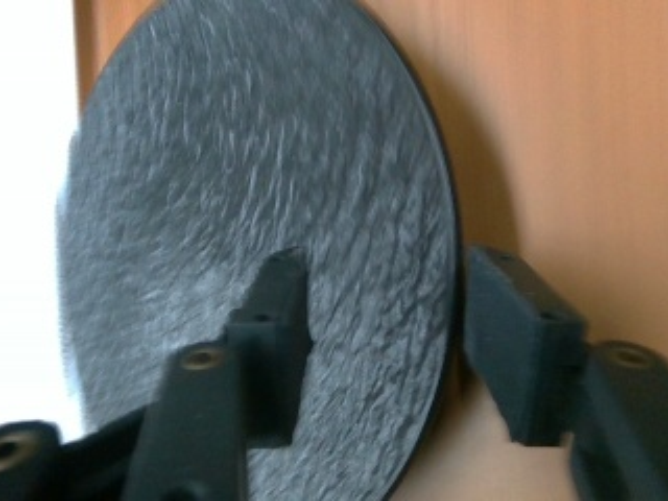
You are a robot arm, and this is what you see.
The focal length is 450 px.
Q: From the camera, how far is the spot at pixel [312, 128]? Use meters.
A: 0.155 meters
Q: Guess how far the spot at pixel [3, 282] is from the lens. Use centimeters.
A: 35.4 centimeters
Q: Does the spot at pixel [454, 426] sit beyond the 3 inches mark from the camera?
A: yes
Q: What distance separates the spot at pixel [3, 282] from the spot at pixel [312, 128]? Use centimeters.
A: 32.3 centimeters
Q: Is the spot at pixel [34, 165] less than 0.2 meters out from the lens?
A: no
